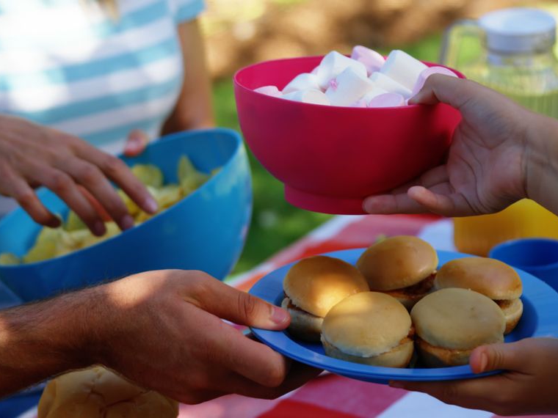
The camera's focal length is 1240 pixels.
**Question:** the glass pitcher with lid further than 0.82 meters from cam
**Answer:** Yes.

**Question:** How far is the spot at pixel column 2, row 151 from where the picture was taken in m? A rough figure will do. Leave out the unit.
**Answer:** 1.18

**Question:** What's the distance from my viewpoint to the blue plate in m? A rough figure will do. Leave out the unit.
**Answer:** 0.92

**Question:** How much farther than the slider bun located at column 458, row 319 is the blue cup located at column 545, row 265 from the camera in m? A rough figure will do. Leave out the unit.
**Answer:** 0.20

